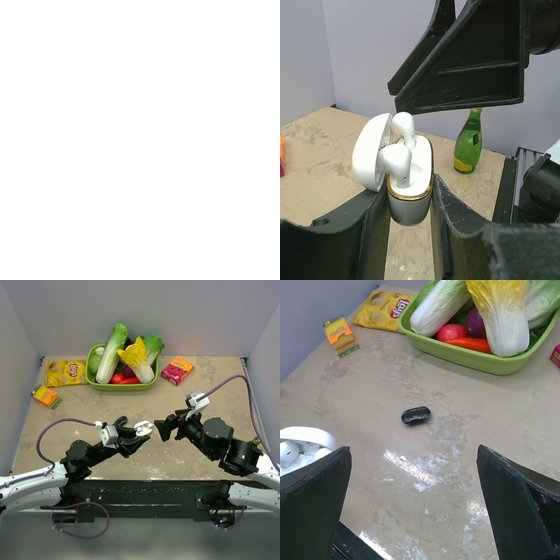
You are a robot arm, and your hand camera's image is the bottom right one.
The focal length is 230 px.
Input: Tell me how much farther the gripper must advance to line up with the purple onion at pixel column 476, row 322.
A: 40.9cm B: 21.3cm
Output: A
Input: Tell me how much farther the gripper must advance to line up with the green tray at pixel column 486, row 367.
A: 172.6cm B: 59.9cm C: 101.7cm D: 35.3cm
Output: D
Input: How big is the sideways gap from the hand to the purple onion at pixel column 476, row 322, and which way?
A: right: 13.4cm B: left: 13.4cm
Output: A
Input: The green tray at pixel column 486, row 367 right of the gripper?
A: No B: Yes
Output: B
